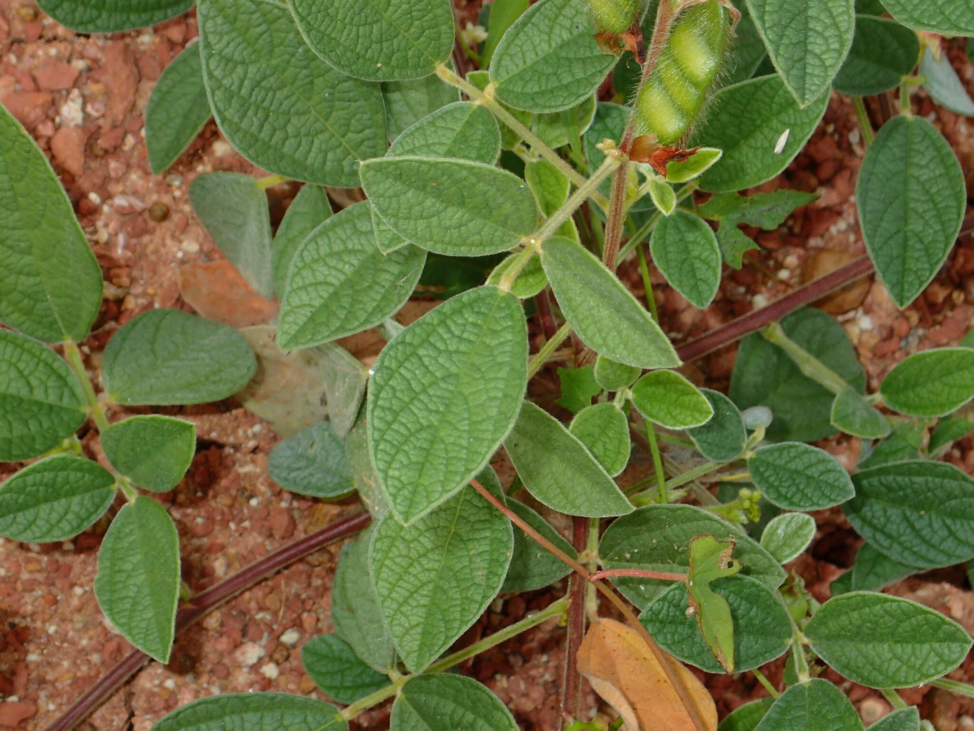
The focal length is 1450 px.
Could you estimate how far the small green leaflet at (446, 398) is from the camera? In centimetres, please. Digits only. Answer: 17.7
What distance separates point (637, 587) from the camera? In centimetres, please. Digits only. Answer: 22.2
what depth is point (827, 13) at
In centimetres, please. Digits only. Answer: 17.0
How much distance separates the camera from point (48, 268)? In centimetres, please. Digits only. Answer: 22.4
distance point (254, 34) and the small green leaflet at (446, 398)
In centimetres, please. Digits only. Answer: 6.6
